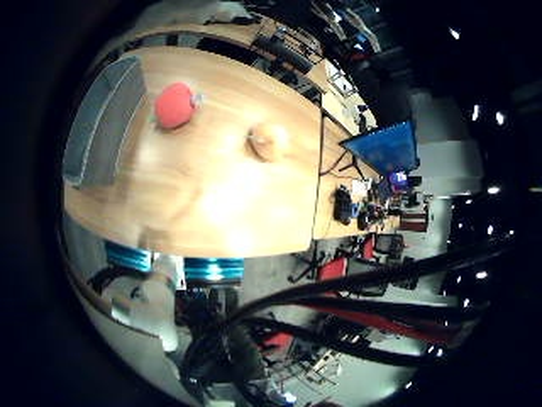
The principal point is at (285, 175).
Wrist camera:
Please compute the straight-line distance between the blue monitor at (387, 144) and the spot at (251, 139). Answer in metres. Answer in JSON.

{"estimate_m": 0.658}

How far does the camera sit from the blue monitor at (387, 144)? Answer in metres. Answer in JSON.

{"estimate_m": 0.516}

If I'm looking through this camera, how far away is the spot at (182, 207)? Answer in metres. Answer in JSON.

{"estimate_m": 0.292}

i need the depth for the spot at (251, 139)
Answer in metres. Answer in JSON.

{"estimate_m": 0.393}

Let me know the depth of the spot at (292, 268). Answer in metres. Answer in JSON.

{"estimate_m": 1.146}

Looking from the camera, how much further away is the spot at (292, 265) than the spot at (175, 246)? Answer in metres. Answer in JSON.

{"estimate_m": 0.880}

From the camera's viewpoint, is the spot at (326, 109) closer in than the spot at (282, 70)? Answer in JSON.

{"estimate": true}

